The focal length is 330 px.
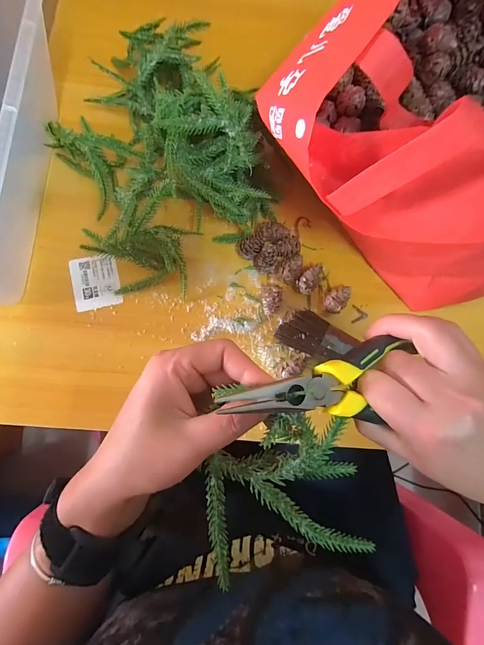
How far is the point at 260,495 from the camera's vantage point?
0.633 feet

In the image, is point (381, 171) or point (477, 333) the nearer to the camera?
point (381, 171)

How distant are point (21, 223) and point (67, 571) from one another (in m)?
0.310

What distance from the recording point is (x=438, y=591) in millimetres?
361

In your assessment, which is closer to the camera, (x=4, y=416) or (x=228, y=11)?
(x=4, y=416)

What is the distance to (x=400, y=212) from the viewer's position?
268mm

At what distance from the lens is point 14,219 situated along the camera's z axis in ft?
1.087

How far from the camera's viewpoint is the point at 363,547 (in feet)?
0.633

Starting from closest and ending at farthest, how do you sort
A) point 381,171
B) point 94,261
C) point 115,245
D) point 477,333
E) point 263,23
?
point 381,171 < point 115,245 < point 94,261 < point 477,333 < point 263,23

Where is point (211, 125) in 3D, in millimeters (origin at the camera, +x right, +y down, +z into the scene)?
(-28, -181, 305)

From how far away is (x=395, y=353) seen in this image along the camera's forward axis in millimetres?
202

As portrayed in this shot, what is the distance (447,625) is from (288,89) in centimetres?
53.4

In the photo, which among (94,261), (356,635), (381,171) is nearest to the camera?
(356,635)

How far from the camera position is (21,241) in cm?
34.1

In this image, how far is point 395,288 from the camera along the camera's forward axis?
0.372 meters

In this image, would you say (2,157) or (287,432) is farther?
(2,157)

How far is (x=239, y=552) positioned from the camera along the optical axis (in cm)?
28.3

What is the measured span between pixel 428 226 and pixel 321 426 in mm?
184

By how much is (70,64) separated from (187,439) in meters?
0.470

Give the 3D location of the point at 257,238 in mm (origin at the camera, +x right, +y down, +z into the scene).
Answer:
(16, -90, 355)

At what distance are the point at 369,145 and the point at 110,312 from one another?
286 millimetres

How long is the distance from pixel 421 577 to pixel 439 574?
0.030m

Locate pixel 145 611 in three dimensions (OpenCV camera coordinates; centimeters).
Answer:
(-5.4, 16.3, 18.7)
